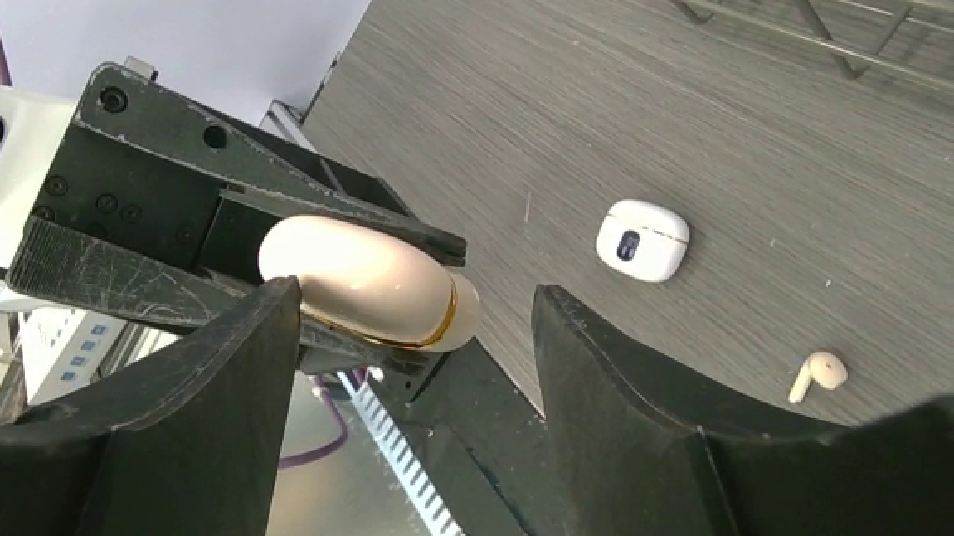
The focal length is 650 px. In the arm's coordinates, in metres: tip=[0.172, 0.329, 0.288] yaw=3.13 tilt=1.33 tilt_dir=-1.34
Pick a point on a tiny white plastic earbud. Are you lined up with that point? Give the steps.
Tiny white plastic earbud: at (823, 369)
Going straight down, the gripper lands at: (786, 389)
Offset right in the image ~ 0.021 m
Offset up in the image ~ 0.007 m
Image right, in the arm's axes = (cos(yaw), sin(yaw)) = (cos(3.13), sin(3.13)) = (-1.000, 0.012)
Image up, in the arm's axes = (-sin(yaw), cos(yaw)) = (-0.012, -1.000)
Move = offset right * image right + offset up * image up = 0.021 * (-1.000, 0.012) + 0.007 * (-0.012, -1.000) = (-0.021, -0.007) m
Goal = tip + move = (0.172, 0.329) + (-0.021, -0.007) = (0.151, 0.322) m
Length of the move = sqrt((-0.021)**2 + (-0.007)**2) = 0.022 m
Lined up (within 0.02 m)? 0.022 >= 0.02, so no
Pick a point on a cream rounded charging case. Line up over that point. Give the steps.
Cream rounded charging case: at (642, 241)
Going straight down, the gripper lands at: (786, 389)
Offset right in the image ~ -0.055 m
Offset up in the image ~ 0.086 m
Image right, in the arm's axes = (cos(yaw), sin(yaw)) = (cos(3.13), sin(3.13)) = (-1.000, 0.012)
Image up, in the arm's axes = (-sin(yaw), cos(yaw)) = (-0.012, -1.000)
Move = offset right * image right + offset up * image up = -0.055 * (-1.000, 0.012) + 0.086 * (-0.012, -1.000) = (0.054, -0.087) m
Goal = tip + move = (0.172, 0.329) + (0.054, -0.087) = (0.226, 0.242) m
Length of the move = sqrt(0.054**2 + (-0.087)**2) = 0.102 m
Lined up to begin with (within 0.02 m)? 0.102 >= 0.02, so no
